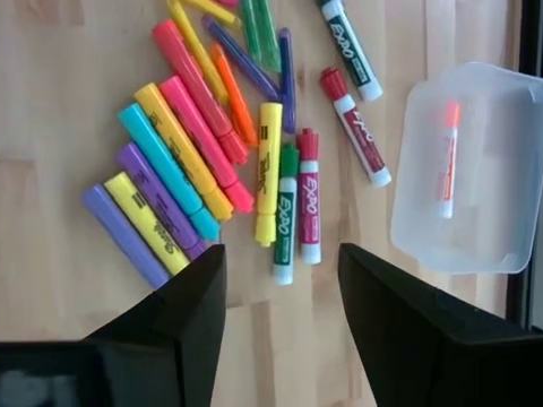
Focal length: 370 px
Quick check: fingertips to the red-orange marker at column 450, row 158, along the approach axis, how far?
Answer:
To be level with the red-orange marker at column 450, row 158, the gripper must still advance 26.7 cm.
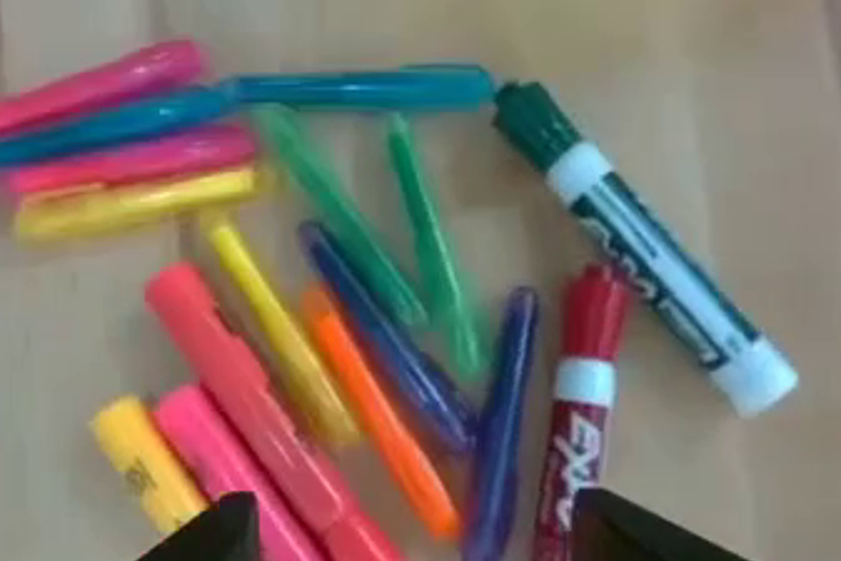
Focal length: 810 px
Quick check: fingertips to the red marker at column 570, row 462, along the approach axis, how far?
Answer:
To be level with the red marker at column 570, row 462, the gripper must still advance 11.7 cm.
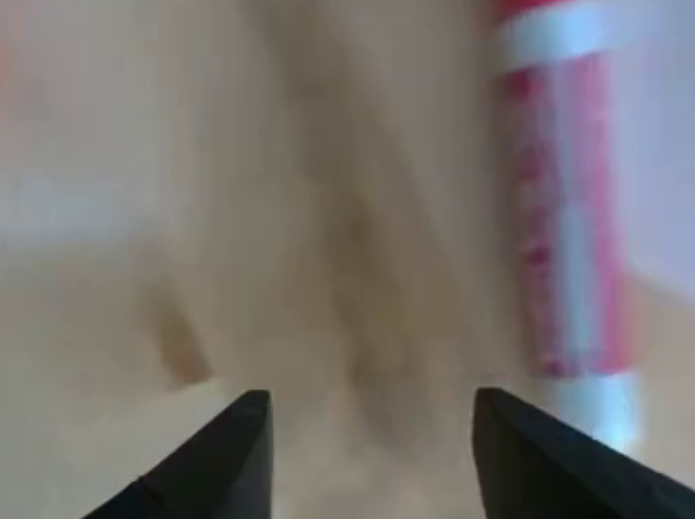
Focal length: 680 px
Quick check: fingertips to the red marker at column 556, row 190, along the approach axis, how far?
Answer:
To be level with the red marker at column 556, row 190, the gripper must still advance 4.3 cm.
